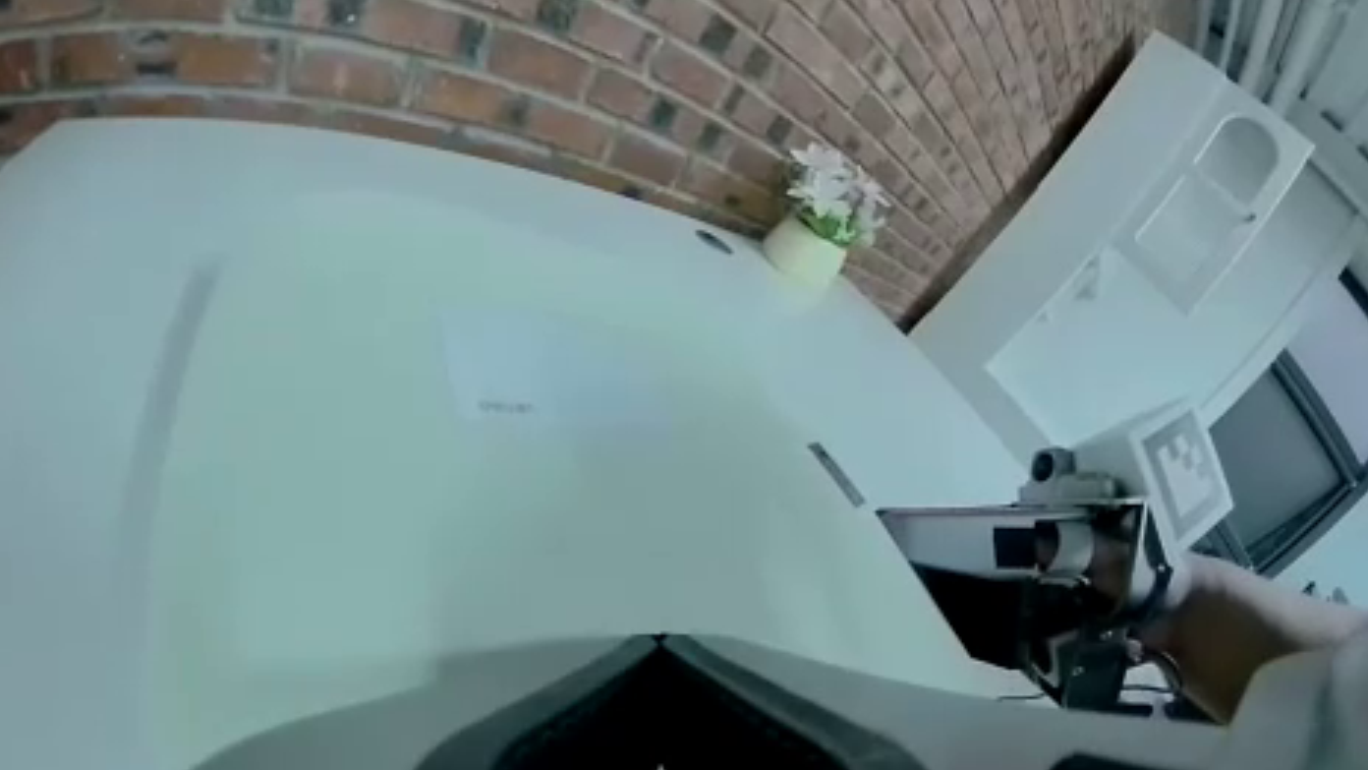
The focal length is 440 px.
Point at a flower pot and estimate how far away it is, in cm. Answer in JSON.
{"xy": [812, 261], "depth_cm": 63.7}
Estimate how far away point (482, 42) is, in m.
0.34
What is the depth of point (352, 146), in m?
0.32
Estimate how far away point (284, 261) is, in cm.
20.3
